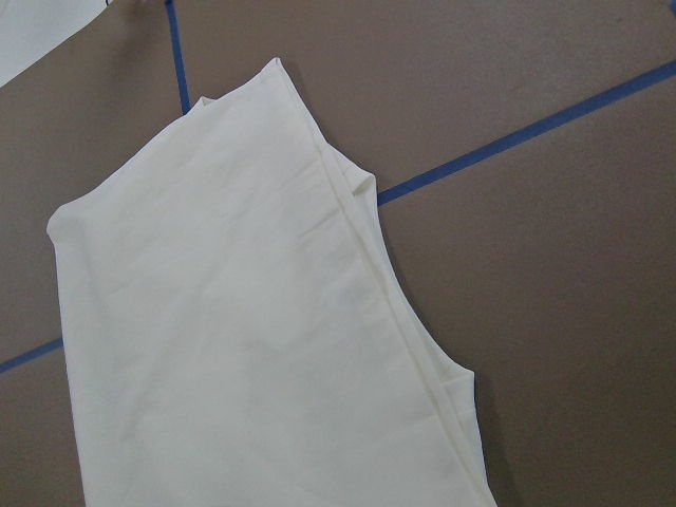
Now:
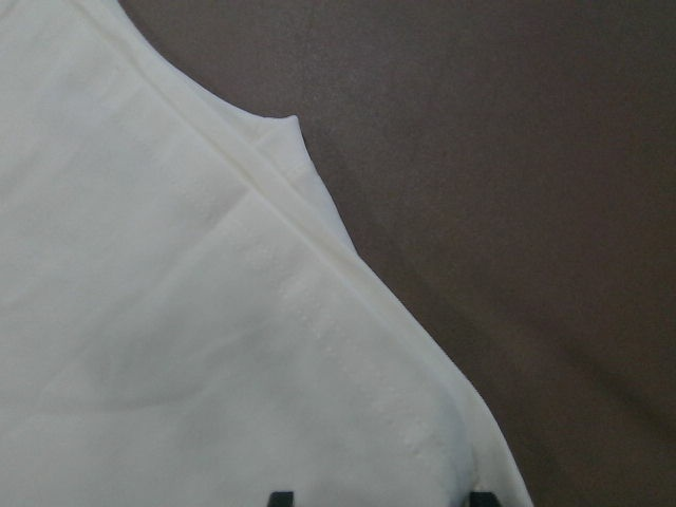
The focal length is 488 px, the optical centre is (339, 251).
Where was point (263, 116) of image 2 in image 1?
[453, 361]
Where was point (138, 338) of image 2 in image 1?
[354, 472]
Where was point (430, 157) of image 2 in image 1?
[550, 439]
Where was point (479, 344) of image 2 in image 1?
out of view
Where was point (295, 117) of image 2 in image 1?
[473, 373]
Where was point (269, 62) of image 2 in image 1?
[467, 327]
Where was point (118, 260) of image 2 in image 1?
[352, 421]
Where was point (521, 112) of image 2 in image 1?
[620, 435]
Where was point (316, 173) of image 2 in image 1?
[476, 419]
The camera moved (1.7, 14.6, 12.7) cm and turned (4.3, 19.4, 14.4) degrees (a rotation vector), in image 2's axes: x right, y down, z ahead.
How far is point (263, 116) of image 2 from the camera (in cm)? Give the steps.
Same point in image 1: (453, 361)
Lens distortion: small
With the camera's turn undone = (453, 361) rotated by (-4.3, -19.4, -14.4) degrees = (316, 385)
Parallax in y = 385 - 116 = 269 px
Pixels from centre = 385 - 251 = 134 px
Depth = (focal length · move down - pixels from centre · move ahead) / parallax = (488 · 14.6 - 134 · 12.7) / 269 = (7124.8 - 1701.8) / 269 = 5423 / 269 = 20.2 cm
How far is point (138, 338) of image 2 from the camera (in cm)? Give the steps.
Same point in image 1: (354, 472)
Lens distortion: small
With the camera's turn undone = (354, 472) rotated by (-4.3, -19.4, -14.4) degrees = (248, 535)
Parallax in y = 535 - 338 = 197 px
Pixels from centre = 535 - 251 = 284 px
Depth = (focal length · move down - pixels from centre · move ahead) / parallax = (488 · 14.6 - 284 · 12.7) / 197 = (7124.8 - 3606.8) / 197 = 3518 / 197 = 17.9 cm
